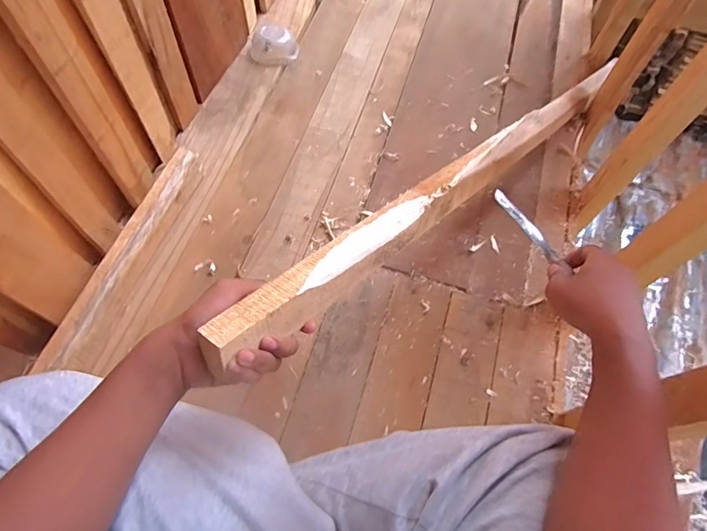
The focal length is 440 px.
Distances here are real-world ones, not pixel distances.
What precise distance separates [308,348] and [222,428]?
0.583ft

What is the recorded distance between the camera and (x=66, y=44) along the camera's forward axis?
0.506m

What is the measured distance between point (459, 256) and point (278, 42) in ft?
1.843

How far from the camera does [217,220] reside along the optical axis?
2.375 feet

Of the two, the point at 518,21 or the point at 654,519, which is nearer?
the point at 654,519

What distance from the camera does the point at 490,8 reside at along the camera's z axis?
1001mm

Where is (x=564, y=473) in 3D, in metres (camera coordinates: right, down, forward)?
(0.182, 0.178, 0.381)

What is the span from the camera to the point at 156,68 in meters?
0.697

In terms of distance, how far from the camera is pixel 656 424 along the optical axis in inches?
13.21

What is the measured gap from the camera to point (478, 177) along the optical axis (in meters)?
0.627

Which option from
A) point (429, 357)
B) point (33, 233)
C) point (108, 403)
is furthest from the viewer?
point (429, 357)

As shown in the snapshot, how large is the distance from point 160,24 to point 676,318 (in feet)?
4.377

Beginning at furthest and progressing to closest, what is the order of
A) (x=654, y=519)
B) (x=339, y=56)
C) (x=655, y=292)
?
(x=655, y=292)
(x=339, y=56)
(x=654, y=519)

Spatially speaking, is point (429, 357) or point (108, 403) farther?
point (429, 357)

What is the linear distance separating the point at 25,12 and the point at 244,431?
0.501 m

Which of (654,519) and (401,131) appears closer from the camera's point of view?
(654,519)

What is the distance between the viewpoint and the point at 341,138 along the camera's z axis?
0.819 m

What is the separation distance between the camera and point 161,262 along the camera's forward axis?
688 mm

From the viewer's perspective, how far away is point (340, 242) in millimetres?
476

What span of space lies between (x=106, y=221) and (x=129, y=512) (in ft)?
1.384

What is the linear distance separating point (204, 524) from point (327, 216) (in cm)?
47.2

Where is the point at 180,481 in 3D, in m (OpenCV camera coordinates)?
(-0.160, 0.201, 0.412)

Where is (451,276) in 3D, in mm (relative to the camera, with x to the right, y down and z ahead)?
(156, 17, 706)
